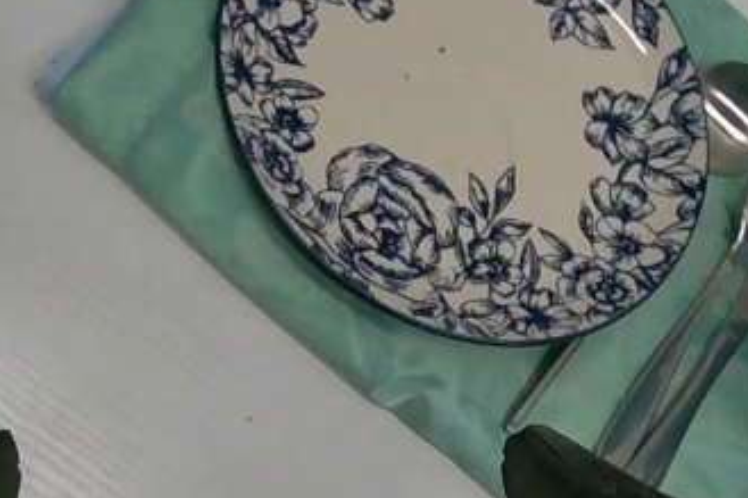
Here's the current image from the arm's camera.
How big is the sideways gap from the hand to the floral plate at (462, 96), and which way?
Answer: 0.075m right, more or less.
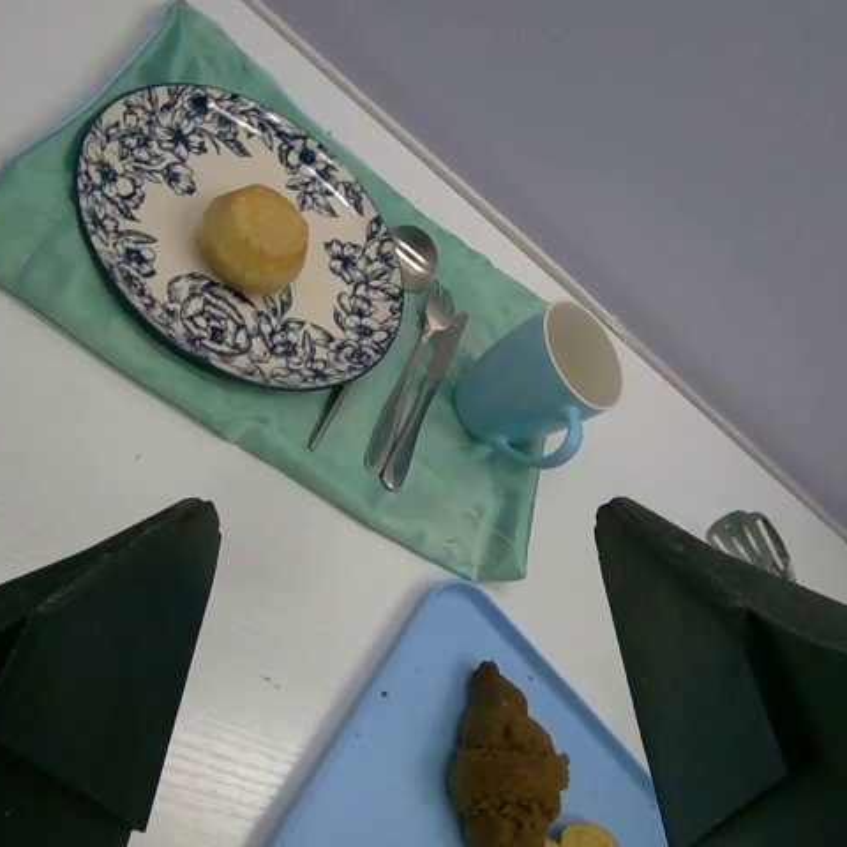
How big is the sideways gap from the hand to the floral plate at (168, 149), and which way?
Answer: 0.154m left, more or less.
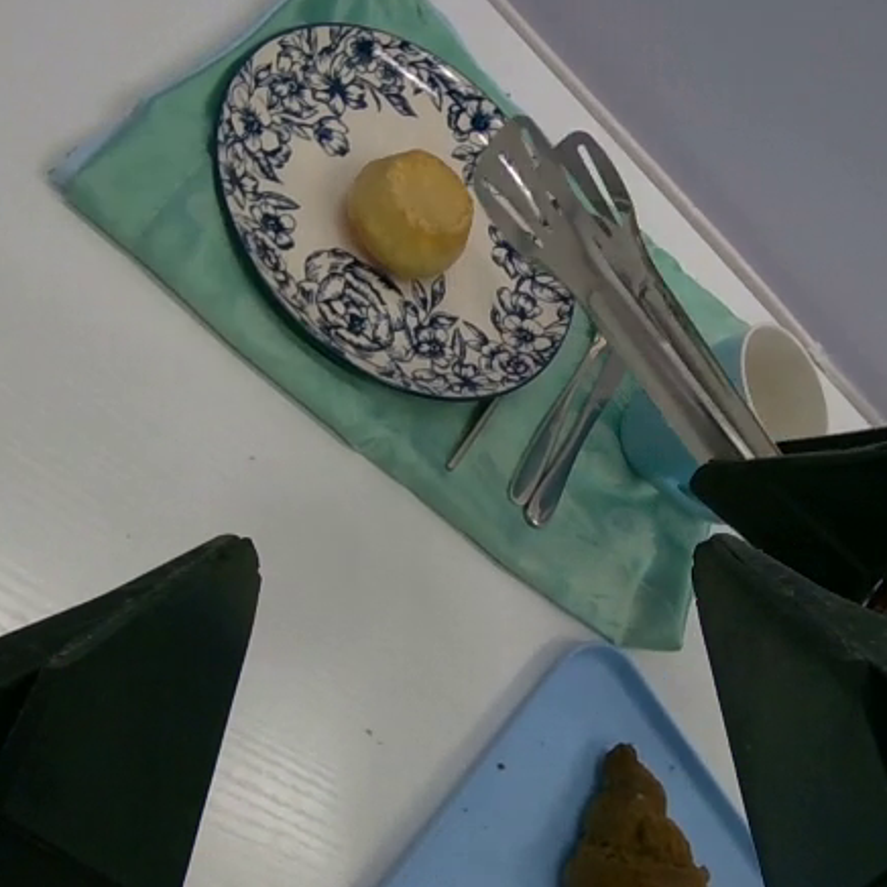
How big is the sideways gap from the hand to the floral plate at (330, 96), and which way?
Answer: 0.085m left, more or less.
